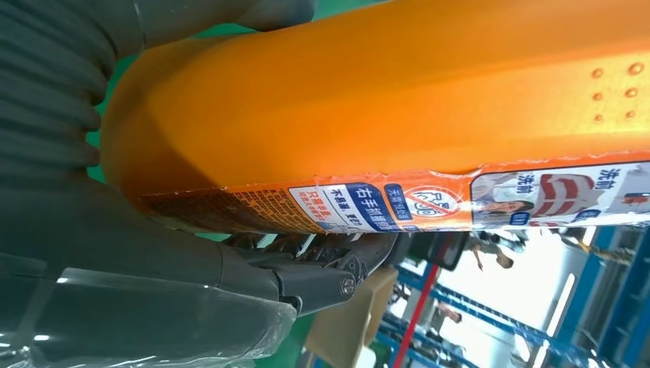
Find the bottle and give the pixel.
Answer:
(383, 100)

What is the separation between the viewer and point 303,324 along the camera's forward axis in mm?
717
